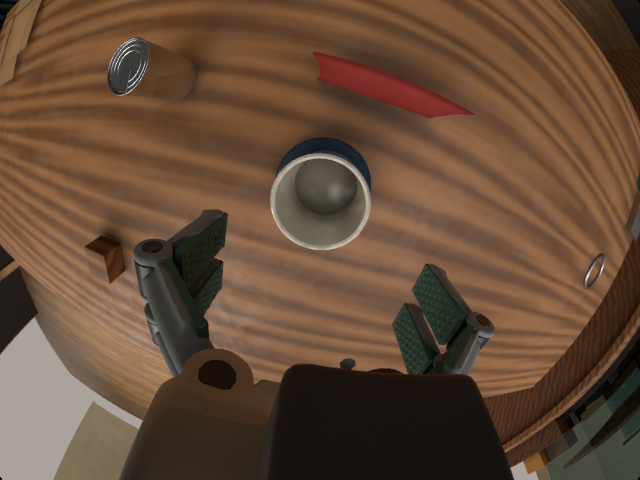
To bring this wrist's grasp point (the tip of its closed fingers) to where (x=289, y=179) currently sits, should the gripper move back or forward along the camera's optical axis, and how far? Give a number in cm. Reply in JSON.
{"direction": "forward", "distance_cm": 10.2}

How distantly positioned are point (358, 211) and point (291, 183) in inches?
3.18

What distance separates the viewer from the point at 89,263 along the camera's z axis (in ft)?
0.93

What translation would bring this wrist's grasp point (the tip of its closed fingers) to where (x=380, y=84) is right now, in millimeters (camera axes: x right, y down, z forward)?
(50, -149, 30)

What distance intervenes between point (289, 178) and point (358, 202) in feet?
0.24

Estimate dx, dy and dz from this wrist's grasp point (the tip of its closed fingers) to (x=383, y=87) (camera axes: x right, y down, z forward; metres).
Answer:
(0.053, -0.148, 0.033)

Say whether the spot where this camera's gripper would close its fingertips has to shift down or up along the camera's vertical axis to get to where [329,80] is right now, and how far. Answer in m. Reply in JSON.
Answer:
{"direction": "up", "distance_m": 0.174}

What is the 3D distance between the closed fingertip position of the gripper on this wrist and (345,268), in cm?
19.9

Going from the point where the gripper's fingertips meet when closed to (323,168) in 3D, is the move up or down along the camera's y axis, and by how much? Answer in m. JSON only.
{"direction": "up", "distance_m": 0.101}

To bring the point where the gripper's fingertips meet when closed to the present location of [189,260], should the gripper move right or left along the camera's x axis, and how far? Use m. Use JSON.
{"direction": "left", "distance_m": 0.051}

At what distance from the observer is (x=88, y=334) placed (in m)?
1.80

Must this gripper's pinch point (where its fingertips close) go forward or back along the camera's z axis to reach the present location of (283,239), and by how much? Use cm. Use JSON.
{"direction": "forward", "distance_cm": 17.9}

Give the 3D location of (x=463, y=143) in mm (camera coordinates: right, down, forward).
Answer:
(184, -124, 252)

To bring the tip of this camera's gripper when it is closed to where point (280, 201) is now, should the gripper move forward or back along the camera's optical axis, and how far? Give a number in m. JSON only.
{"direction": "forward", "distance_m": 0.081}

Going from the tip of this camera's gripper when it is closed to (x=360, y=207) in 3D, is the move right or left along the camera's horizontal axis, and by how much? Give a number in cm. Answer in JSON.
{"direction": "right", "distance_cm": 3.8}

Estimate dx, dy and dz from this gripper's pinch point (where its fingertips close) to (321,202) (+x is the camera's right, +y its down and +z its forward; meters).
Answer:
(0.002, -0.065, 0.142)

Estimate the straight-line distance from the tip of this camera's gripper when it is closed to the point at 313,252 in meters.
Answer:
0.19

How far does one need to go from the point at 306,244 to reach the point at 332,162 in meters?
0.10

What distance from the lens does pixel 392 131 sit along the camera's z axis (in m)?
0.25

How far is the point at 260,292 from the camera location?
351 mm
